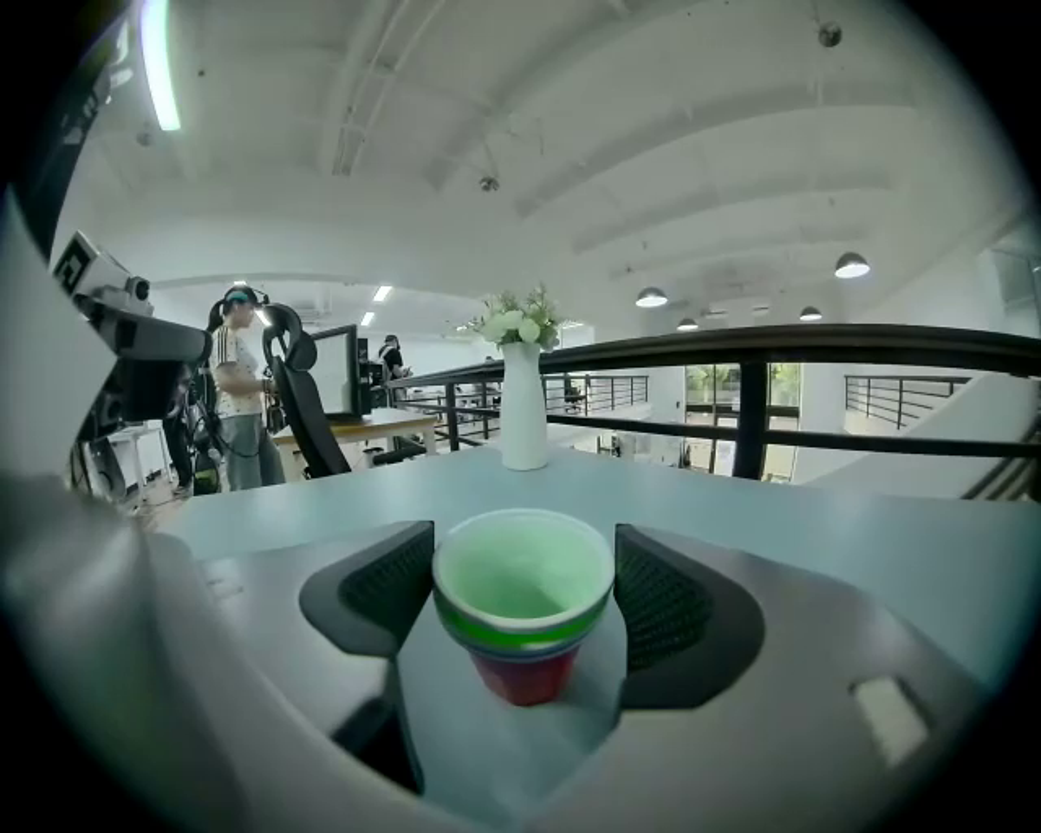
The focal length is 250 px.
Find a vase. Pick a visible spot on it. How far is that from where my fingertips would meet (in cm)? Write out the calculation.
Where the fingertips would meet: pixel (506, 523), depth ≈ 10.7 cm
Vase: pixel (522, 409), depth ≈ 46.2 cm
Ahead = object depth − fingertip depth = 46.2 − 10.7 = 35.5 cm
Right of the fingertips ≈ 0.8 cm
Down from the fingertips ≈ -5.1 cm
Total distance = √(ahead² + right² + down²) = √(35.5² + 0.8² + (-5.1)²) = 35.9 cm
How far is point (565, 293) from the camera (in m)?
4.665
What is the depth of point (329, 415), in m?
1.037
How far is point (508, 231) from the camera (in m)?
3.440
